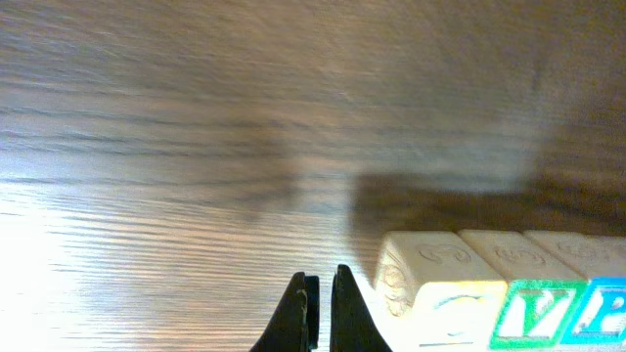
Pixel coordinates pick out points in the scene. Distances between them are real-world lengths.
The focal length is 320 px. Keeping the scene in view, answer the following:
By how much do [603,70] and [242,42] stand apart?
0.123 m

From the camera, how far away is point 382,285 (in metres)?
0.116

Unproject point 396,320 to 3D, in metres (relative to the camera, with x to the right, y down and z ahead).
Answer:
(0.027, 0.046, 0.101)

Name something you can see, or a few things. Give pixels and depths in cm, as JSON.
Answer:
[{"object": "yellow block", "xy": [430, 279], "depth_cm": 9.2}]

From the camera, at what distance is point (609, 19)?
0.104 m

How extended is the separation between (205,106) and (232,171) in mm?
22

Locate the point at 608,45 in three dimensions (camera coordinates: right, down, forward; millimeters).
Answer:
(101, -45, 107)

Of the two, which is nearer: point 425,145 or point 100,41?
point 100,41

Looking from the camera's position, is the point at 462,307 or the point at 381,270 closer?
the point at 462,307

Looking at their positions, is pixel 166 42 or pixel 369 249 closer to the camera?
pixel 166 42

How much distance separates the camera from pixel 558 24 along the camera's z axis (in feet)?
0.336

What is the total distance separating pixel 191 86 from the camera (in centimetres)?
9.3

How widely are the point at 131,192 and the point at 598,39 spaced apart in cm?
16.2

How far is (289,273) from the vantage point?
0.120 metres

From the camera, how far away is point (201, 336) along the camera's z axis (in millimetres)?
124

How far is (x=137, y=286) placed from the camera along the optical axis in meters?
0.112

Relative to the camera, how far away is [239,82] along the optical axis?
0.094 meters

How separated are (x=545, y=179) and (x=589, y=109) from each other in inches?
1.13
